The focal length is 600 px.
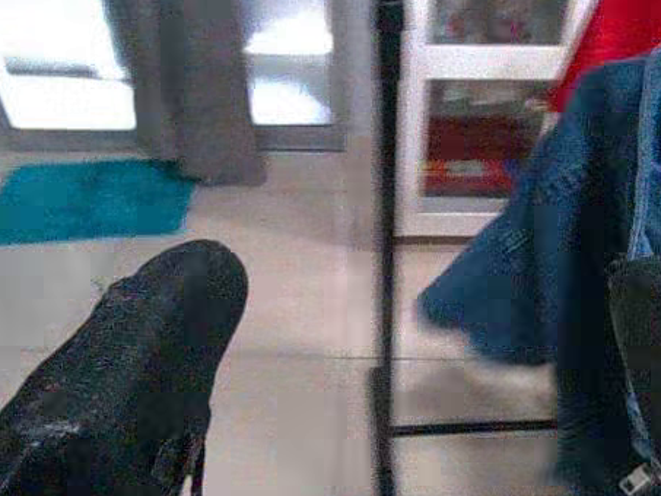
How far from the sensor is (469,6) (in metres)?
1.01

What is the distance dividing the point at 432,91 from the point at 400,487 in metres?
0.68

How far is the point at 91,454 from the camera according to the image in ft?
0.20

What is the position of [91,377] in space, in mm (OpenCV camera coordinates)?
(-25, 14, 65)

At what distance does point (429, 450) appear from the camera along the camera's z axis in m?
0.94

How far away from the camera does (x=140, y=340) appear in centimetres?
7.0

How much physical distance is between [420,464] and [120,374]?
93.3 cm

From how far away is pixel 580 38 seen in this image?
617 millimetres

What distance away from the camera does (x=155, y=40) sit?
1.23 m

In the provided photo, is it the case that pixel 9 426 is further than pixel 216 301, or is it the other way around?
pixel 216 301

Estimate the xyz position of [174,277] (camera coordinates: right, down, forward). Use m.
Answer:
(-0.021, 0.004, 0.082)

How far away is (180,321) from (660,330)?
67 millimetres

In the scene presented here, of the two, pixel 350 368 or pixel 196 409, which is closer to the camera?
pixel 196 409

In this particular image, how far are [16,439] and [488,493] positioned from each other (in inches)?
36.96

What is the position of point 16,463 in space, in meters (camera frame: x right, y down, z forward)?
(-0.028, 0.020, 0.057)

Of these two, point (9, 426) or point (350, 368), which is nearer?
point (9, 426)

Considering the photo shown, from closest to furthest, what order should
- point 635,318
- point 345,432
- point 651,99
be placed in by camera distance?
1. point 635,318
2. point 651,99
3. point 345,432

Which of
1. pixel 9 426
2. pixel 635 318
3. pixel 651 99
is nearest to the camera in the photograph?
pixel 9 426

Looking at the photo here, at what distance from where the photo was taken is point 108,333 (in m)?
0.07

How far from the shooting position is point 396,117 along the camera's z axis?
56.9 centimetres

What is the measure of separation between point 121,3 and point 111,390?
129.0 cm

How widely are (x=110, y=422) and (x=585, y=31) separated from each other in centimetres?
66.0

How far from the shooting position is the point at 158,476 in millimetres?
71
